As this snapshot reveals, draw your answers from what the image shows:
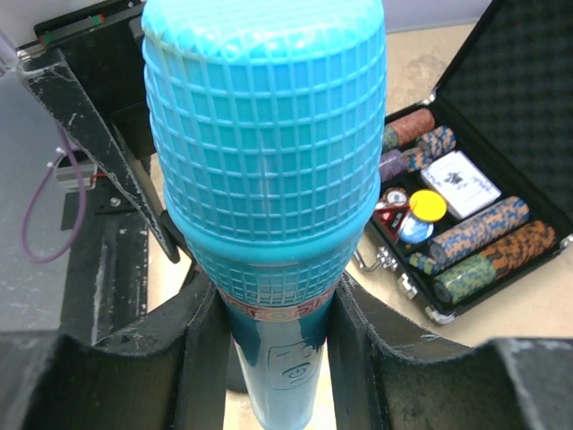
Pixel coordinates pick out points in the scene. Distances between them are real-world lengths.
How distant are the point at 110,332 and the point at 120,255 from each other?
0.107 metres

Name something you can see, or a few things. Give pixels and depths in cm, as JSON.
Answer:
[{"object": "light-blue microphone", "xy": [263, 161], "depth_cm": 5.6}]

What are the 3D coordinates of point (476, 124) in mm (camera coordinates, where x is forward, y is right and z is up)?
(578, 282, 135)

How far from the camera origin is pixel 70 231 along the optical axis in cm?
55.8

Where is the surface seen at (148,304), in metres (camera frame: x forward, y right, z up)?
(0.507, -0.182, -0.117)

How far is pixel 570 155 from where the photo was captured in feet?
1.593

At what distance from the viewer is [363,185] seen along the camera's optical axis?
66 mm

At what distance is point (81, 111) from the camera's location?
7.18 inches

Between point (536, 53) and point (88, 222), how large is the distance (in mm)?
650

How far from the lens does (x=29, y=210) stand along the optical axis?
0.578 metres

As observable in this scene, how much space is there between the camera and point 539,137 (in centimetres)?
51.2

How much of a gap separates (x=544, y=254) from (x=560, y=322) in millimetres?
85

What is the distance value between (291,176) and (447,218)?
529 millimetres

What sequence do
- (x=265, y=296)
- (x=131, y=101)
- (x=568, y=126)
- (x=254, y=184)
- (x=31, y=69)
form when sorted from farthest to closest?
(x=568, y=126)
(x=131, y=101)
(x=31, y=69)
(x=265, y=296)
(x=254, y=184)

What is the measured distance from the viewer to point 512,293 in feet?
1.639

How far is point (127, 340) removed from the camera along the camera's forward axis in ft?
0.241

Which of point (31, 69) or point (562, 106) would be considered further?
point (562, 106)

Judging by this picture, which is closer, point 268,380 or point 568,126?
point 268,380
